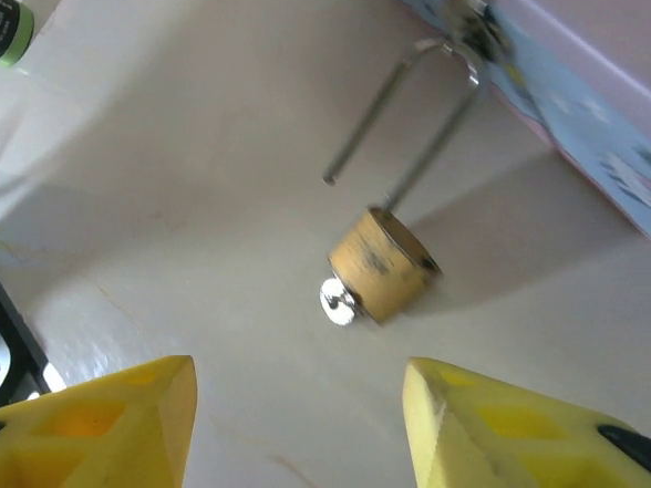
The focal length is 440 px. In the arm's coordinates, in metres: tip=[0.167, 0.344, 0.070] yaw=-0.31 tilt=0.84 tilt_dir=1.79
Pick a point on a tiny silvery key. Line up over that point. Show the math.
Tiny silvery key: at (336, 301)
Going straight down, the gripper lands at: (388, 360)
Gap right in the image: about -0.018 m
Gap up in the image: about 0.020 m
Image right, in the arm's axes = (cos(yaw), sin(yaw)) = (cos(-0.31), sin(-0.31)) = (0.952, -0.305)
Image up, in the arm's axes = (-sin(yaw), cos(yaw)) = (0.305, 0.952)
Move = gap right * image right + gap up * image up = -0.018 * (0.952, -0.305) + 0.020 * (0.305, 0.952) = (-0.011, 0.025) m
New position = tip + move = (0.167, 0.344) + (-0.011, 0.025) = (0.156, 0.369) m
Distance to move = sqrt((-0.011)^2 + 0.025^2) = 0.027 m
Already lined up (within 0.02 m)? 0.027 >= 0.02, so no
